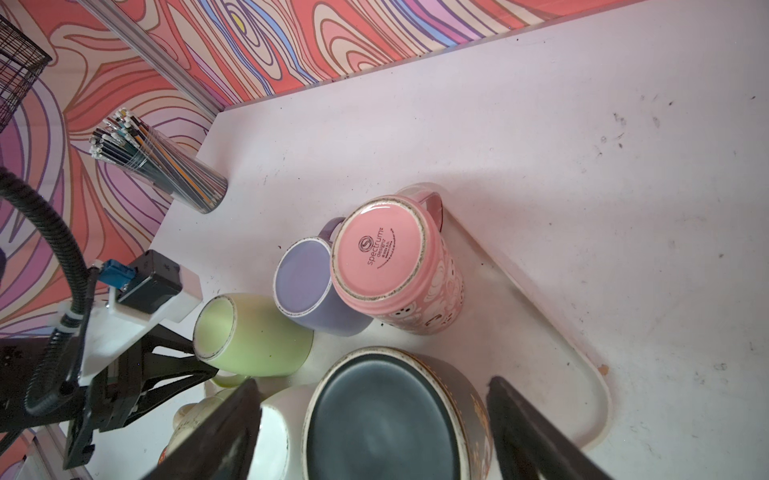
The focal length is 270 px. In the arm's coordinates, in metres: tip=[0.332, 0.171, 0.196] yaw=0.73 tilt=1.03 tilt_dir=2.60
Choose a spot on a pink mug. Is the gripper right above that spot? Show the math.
Pink mug: pixel (396, 277)
Where the gripper would land: (420, 393)
Error right in the picture ~ -0.008 m
Error up in the picture ~ 0.063 m
Picture right, in the arm's axes = (cos(yaw), sin(yaw)) = (cos(0.73), sin(0.73)) = (0.745, 0.667)
Picture up, in the arm's axes = (-sin(yaw), cos(yaw)) = (-0.667, 0.745)
Move = error right * picture right + error up * picture up = -0.008 * (0.745, 0.667) + 0.063 * (-0.667, 0.745) = (-0.048, 0.042) m
New position = tip + move = (0.332, 0.171) + (-0.048, 0.042) = (0.284, 0.213) m
Distance to move = sqrt((-0.048)**2 + 0.042**2) = 0.064 m
Lined up (within 0.02 m)? 0.064 >= 0.02, so no
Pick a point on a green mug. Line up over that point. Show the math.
Green mug: pixel (246, 339)
Where the gripper would land: (420, 393)
Error right in the picture ~ -0.171 m
Error up in the picture ~ 0.043 m
Picture right, in the arm's axes = (cos(yaw), sin(yaw)) = (cos(0.73), sin(0.73)) = (0.745, 0.667)
Picture up, in the arm's axes = (-sin(yaw), cos(yaw)) = (-0.667, 0.745)
Move = error right * picture right + error up * picture up = -0.171 * (0.745, 0.667) + 0.043 * (-0.667, 0.745) = (-0.156, -0.082) m
New position = tip + move = (0.332, 0.171) + (-0.156, -0.082) = (0.176, 0.089) m
Distance to move = sqrt((-0.156)**2 + (-0.082)**2) = 0.176 m
Lined up already (within 0.02 m)? 0.176 >= 0.02, so no
